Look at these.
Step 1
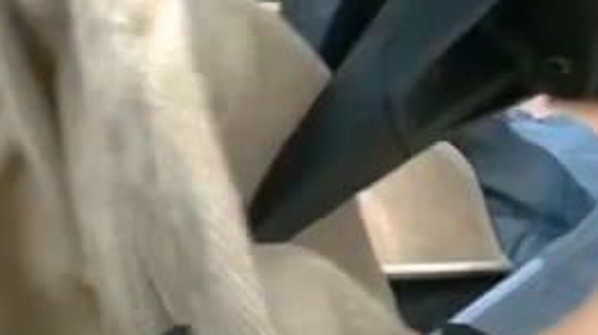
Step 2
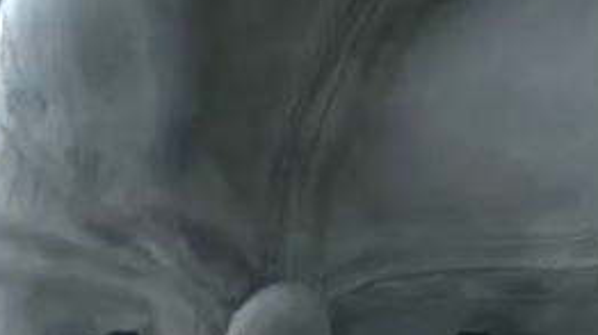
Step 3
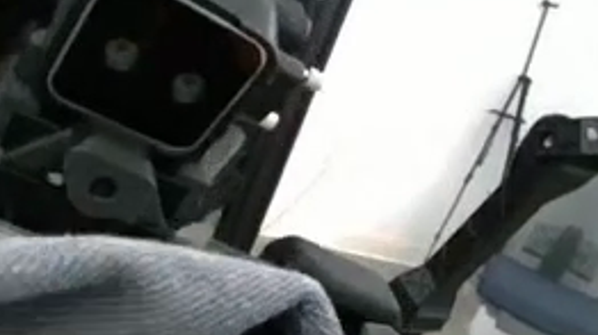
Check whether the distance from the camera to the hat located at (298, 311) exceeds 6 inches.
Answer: No
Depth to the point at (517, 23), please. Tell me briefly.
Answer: Depth: 137 inches.
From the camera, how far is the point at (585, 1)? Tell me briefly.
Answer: Close to 133 inches.
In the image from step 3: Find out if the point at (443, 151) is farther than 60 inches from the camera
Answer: Yes
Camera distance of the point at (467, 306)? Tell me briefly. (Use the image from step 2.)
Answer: Looks like 4 inches.
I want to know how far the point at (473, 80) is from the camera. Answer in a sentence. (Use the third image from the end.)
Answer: The point at (473, 80) sits about 6 inches away.
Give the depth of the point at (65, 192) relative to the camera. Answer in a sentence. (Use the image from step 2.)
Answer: I'd estimate 4 inches.
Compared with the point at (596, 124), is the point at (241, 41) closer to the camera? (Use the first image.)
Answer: Yes
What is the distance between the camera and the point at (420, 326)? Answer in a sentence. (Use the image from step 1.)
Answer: Its depth is about 17 inches.
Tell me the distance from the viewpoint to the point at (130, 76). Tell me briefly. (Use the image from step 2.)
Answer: 4 inches.
